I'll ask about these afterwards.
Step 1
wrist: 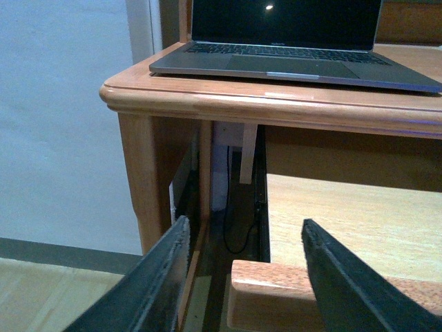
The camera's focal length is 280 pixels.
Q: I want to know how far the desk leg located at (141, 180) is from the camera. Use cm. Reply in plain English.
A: The estimated depth of the desk leg located at (141, 180) from the camera is 33.6 centimeters.
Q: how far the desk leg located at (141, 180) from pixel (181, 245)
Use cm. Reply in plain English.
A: Straight-line distance, the desk leg located at (141, 180) to pixel (181, 245): 26.4 centimeters.
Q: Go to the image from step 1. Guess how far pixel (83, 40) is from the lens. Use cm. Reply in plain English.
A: The distance from the camera to pixel (83, 40) is 53.6 centimeters.
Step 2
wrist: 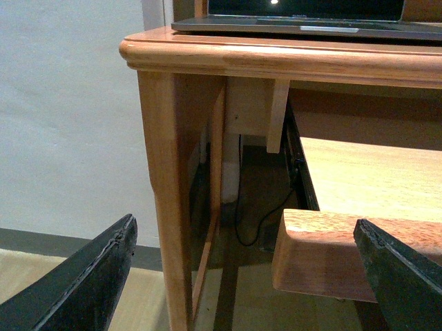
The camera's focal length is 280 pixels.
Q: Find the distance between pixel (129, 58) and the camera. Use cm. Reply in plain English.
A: In camera coordinates, pixel (129, 58) has a depth of 24.5 centimeters.
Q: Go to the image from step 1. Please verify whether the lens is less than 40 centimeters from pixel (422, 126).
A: Yep
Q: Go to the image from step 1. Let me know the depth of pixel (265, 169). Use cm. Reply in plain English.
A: From where the picture was taken, pixel (265, 169) is about 29.3 centimeters away.
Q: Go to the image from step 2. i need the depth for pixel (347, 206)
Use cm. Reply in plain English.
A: Relative to the camera, pixel (347, 206) sits at a depth of 17.7 centimeters.
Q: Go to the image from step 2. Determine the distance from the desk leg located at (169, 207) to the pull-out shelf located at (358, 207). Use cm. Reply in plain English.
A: Straight-line distance, the desk leg located at (169, 207) to the pull-out shelf located at (358, 207): 24.3 centimeters.
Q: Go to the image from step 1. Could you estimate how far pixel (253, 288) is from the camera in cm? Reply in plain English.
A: Pixel (253, 288) is at a depth of 15.7 centimeters.
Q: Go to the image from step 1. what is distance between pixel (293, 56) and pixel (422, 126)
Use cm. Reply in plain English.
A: The real-world distance between pixel (293, 56) and pixel (422, 126) is approximately 19.0 centimeters.
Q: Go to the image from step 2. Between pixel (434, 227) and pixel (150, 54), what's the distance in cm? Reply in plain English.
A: The Euclidean distance from pixel (434, 227) to pixel (150, 54) measures 23.6 centimeters.
